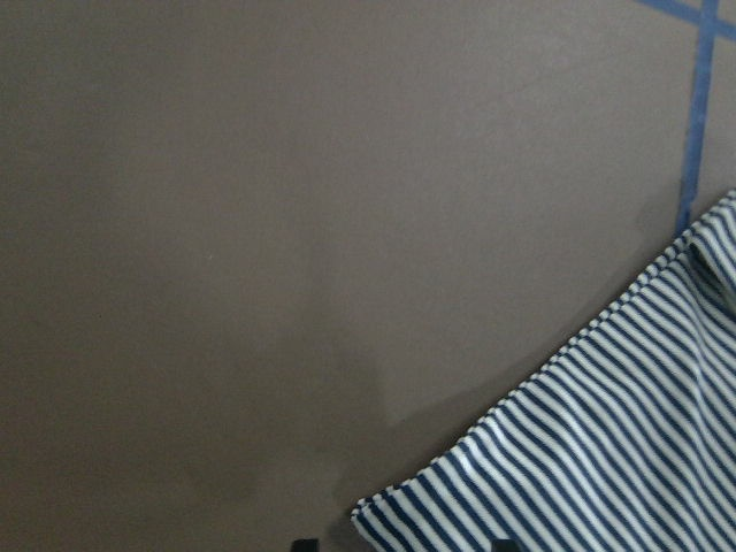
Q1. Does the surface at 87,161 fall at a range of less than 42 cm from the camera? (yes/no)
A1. Yes.

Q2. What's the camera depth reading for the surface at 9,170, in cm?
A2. 19.5 cm.

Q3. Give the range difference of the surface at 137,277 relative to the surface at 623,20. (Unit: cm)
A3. -6.1 cm.

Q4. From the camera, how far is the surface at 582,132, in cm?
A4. 24.6 cm.

